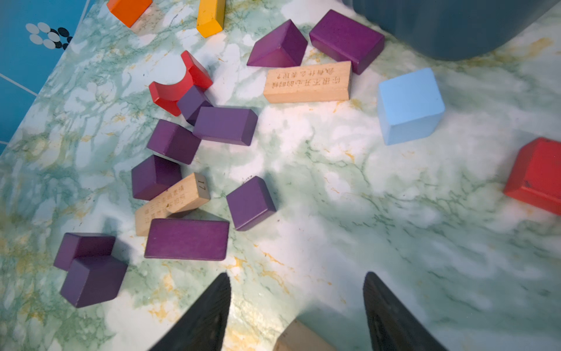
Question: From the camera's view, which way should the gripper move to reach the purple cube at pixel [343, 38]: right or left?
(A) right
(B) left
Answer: (A)

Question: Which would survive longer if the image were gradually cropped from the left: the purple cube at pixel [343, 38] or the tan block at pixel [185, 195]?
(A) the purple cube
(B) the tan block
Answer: (A)

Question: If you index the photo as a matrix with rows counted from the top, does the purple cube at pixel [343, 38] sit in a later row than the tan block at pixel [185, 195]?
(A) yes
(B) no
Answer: (B)

